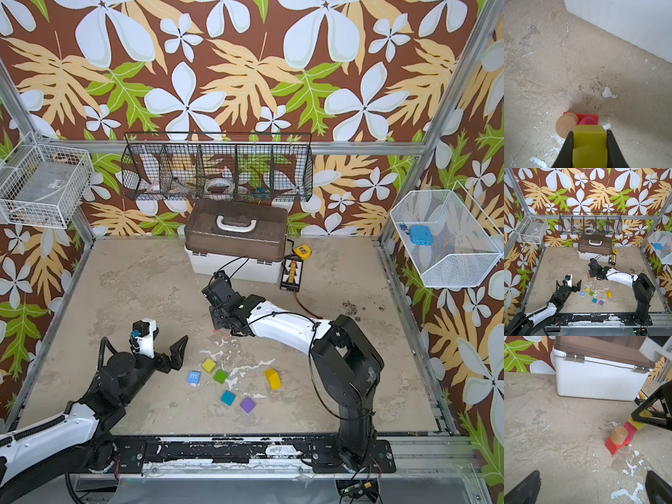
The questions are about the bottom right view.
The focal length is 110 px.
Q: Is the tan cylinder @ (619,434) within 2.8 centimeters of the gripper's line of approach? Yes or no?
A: No.
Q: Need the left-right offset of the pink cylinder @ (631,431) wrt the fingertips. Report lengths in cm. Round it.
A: 9 to the right
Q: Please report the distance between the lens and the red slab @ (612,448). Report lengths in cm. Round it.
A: 24
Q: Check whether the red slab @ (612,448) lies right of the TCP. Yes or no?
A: Yes.
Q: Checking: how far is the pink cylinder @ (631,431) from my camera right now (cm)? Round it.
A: 23
